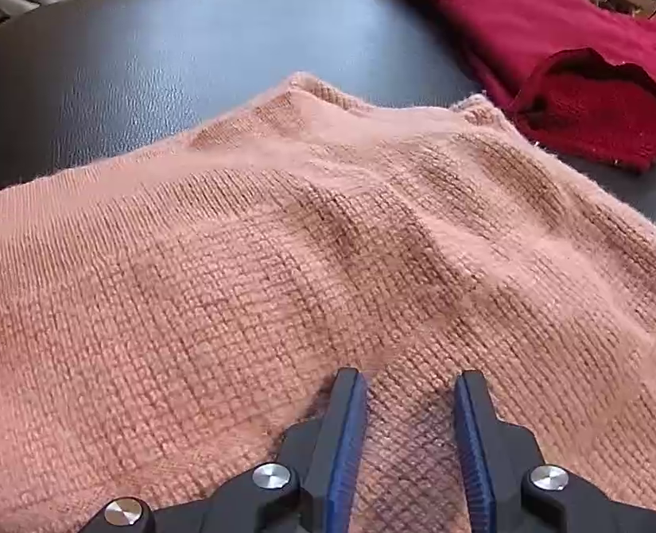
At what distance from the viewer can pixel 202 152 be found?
190mm

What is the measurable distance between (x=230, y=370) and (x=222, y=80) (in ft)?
0.66

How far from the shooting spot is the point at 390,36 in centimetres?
34.8

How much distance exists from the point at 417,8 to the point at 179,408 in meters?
0.41

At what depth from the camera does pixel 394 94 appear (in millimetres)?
294

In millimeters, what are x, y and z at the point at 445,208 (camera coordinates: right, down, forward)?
(41, -20, 166)

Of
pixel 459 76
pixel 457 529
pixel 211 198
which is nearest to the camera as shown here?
pixel 457 529

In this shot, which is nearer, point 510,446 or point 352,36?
point 510,446

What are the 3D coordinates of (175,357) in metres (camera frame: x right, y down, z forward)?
(-0.041, 0.024, 0.123)

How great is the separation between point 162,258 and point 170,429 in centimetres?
5.3

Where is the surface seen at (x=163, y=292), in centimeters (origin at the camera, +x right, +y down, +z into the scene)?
(-4.7, 0.8, 13.5)

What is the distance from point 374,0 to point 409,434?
393 mm

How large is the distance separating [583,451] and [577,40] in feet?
1.09

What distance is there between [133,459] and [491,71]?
0.34m

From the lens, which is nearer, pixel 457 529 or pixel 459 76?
pixel 457 529

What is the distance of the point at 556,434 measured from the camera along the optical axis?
11.6 centimetres

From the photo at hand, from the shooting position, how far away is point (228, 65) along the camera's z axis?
0.28m

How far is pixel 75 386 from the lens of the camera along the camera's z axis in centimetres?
11.6

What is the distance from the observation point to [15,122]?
21.8 centimetres

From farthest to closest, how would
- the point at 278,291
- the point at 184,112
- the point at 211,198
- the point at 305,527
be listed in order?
the point at 184,112, the point at 211,198, the point at 278,291, the point at 305,527

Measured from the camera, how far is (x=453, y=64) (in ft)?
1.11

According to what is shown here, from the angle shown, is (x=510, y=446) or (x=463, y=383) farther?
(x=463, y=383)

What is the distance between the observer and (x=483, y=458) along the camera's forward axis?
3.34 inches
